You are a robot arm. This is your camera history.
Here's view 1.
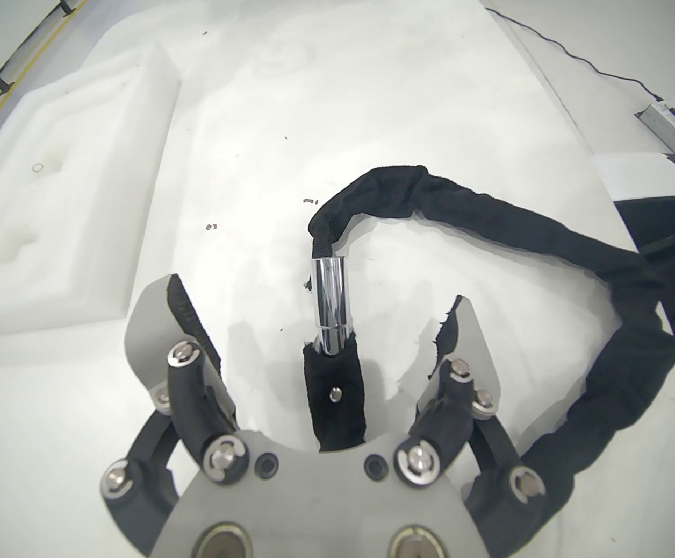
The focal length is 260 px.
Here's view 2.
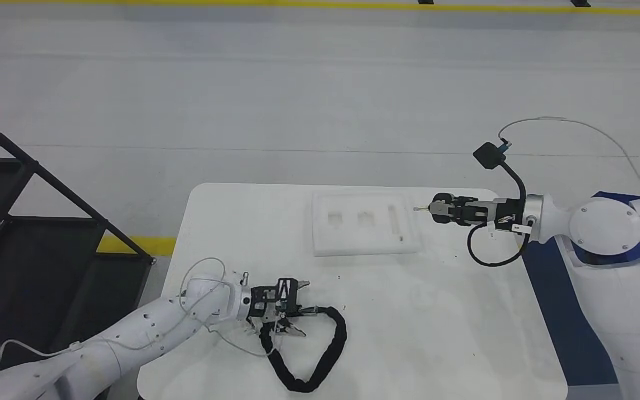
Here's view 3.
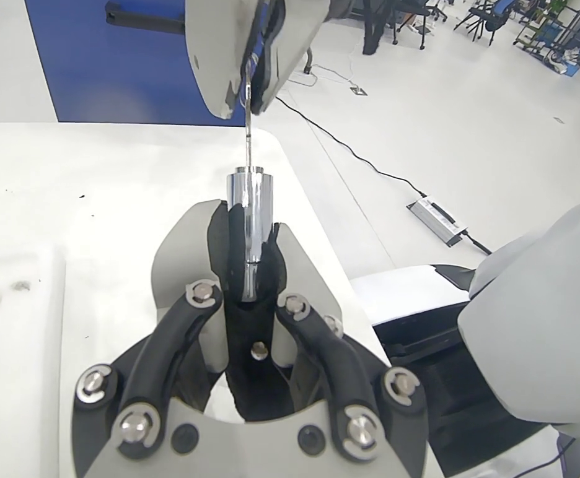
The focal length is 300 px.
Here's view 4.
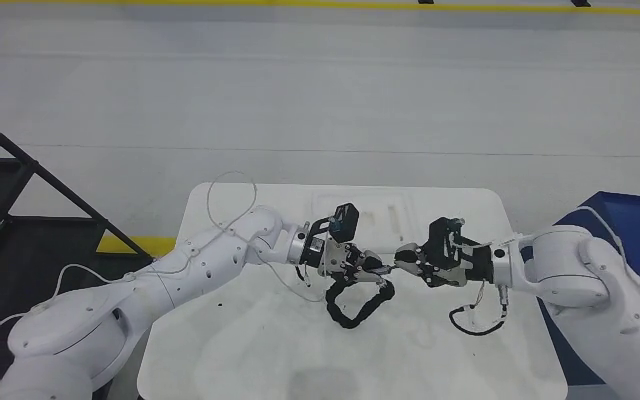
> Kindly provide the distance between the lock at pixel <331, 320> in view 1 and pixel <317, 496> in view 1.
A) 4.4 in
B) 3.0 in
B) 3.0 in
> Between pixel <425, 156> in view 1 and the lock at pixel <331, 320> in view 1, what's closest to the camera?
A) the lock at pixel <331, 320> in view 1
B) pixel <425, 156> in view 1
A) the lock at pixel <331, 320> in view 1
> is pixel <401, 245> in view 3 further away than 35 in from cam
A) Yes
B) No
A) Yes
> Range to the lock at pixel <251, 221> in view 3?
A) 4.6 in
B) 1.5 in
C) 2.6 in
A) 4.6 in
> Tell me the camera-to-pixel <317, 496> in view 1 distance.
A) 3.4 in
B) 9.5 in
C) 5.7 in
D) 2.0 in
D) 2.0 in
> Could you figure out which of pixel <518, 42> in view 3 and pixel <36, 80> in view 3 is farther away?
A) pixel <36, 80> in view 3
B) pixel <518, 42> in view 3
B) pixel <518, 42> in view 3
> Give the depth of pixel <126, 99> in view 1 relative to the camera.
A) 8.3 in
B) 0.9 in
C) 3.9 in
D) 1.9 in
A) 8.3 in
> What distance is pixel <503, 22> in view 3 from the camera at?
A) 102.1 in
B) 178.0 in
B) 178.0 in
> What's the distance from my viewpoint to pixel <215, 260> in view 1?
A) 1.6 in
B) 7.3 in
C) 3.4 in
B) 7.3 in
